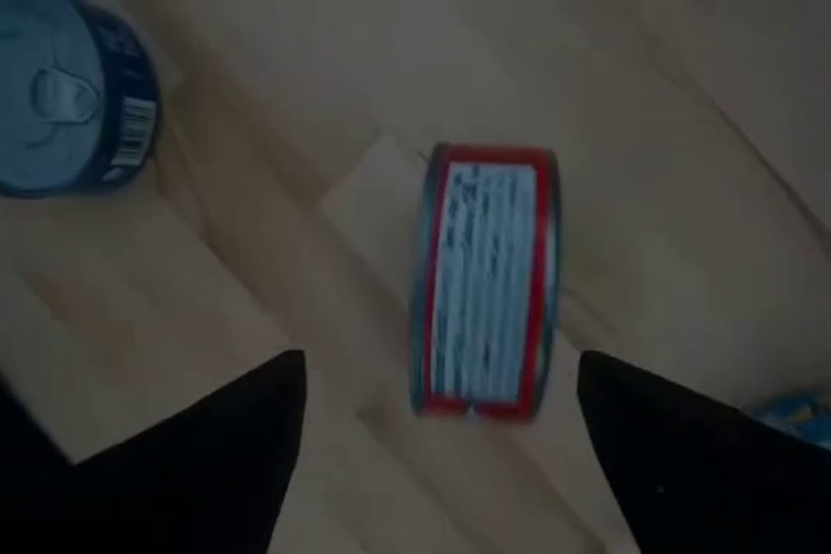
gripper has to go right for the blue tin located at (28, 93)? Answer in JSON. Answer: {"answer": false}
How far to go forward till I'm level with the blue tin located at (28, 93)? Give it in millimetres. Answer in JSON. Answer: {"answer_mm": 108}
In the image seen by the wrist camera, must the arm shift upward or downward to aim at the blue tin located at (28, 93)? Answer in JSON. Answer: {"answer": "up"}
